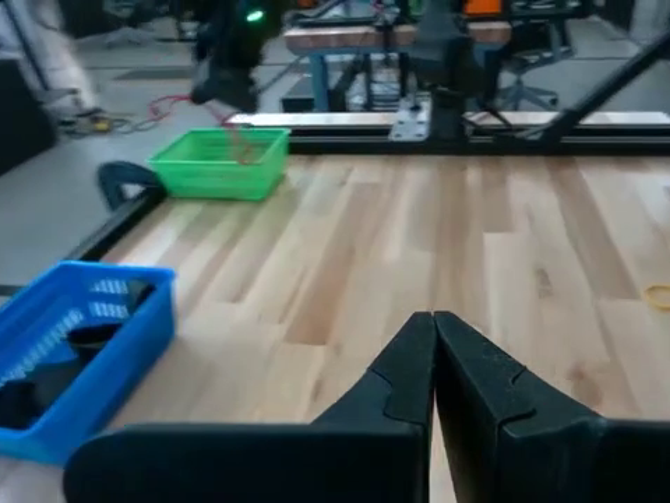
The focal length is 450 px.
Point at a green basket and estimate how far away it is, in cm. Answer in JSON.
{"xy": [201, 172], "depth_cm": 55.0}
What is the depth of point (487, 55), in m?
1.595
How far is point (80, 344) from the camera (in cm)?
32.3
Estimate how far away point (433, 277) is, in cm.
43.1
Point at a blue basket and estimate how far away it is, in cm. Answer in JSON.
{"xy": [77, 298], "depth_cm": 38.3}
